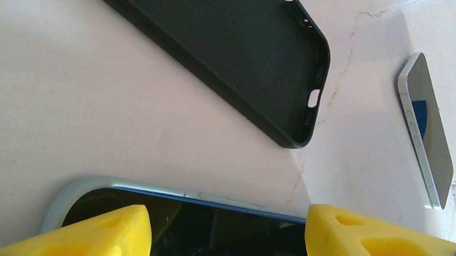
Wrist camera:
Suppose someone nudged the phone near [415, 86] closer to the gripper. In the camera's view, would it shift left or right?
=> Left.
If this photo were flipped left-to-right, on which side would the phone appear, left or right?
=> Left.
